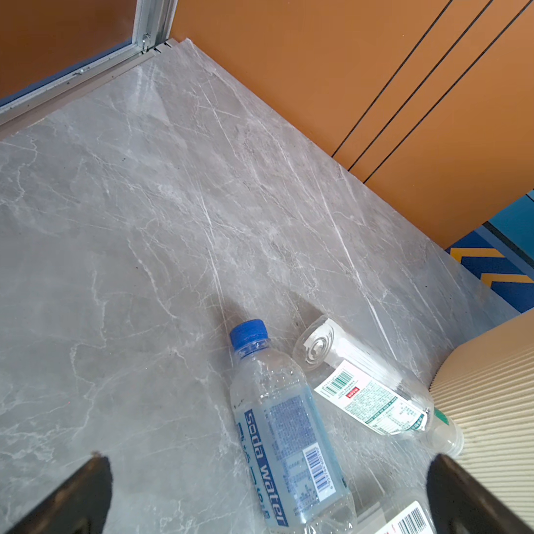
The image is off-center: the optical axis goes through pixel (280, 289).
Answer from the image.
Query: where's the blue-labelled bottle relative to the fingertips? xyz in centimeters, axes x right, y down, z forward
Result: (2.5, 8.4, 12.8)
